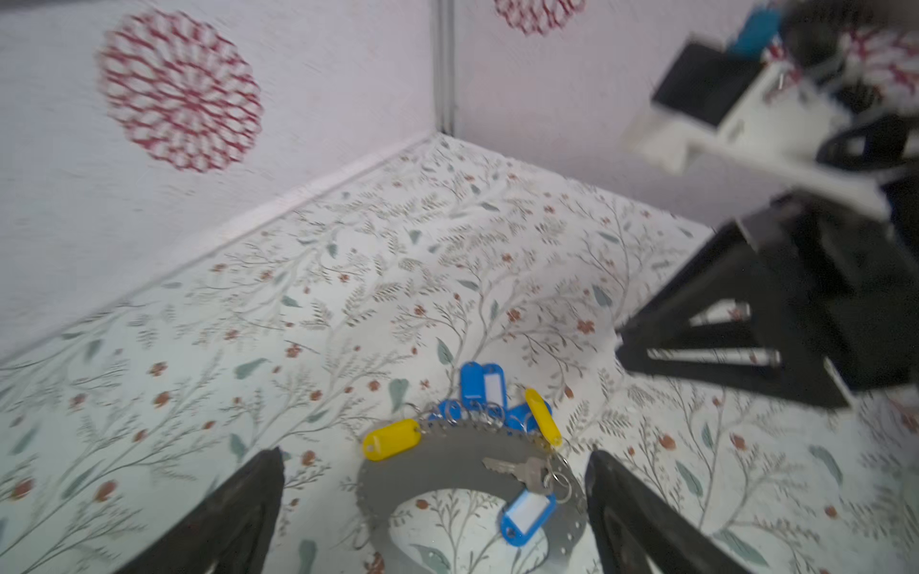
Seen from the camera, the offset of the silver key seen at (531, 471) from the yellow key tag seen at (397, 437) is 4.2 inches right, 0.8 inches down and 0.5 inches back.
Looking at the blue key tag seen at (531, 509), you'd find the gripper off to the left in this shot.
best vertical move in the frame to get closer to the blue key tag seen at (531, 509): down
